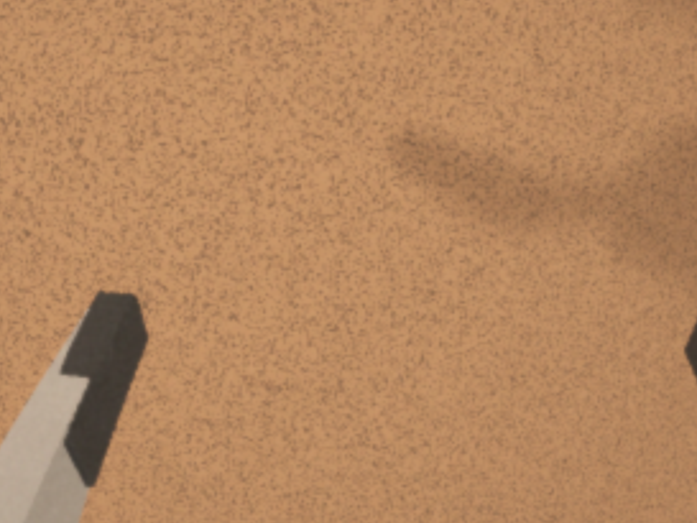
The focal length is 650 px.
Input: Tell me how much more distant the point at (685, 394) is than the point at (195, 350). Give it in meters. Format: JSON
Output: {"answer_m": 0.085}
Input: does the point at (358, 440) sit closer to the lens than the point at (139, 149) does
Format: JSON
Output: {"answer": false}
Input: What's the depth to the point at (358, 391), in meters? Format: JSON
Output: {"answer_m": 0.243}
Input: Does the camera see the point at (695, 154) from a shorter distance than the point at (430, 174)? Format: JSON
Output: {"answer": false}
